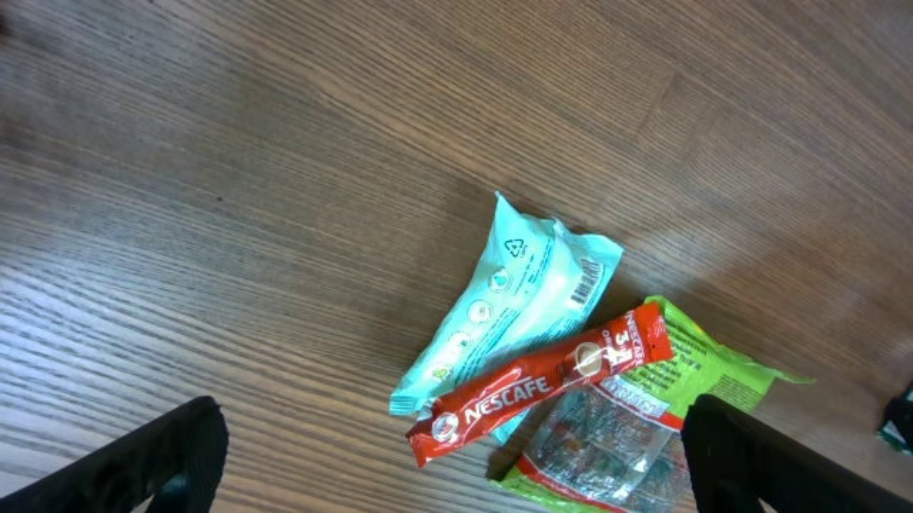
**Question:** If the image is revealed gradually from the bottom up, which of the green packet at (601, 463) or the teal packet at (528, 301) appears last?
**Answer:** The teal packet.

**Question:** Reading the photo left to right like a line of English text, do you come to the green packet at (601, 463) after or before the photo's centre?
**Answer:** After.

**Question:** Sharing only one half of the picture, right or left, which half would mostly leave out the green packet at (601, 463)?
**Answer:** Left.

